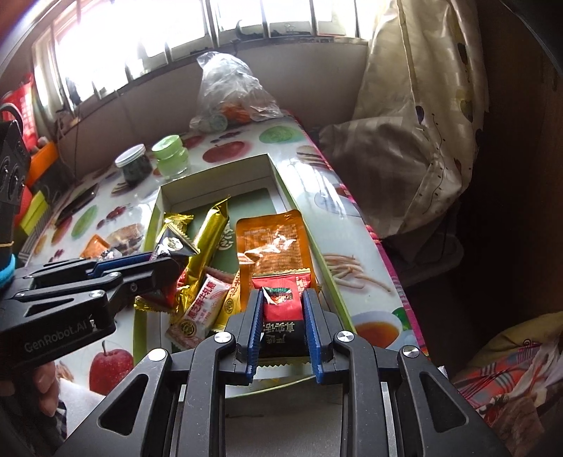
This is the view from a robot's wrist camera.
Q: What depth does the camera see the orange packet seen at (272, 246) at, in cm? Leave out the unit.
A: 15.8
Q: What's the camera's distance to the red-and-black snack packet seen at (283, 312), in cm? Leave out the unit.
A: 11.1
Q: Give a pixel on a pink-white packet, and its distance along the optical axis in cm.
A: (202, 308), 14.7 centimetres
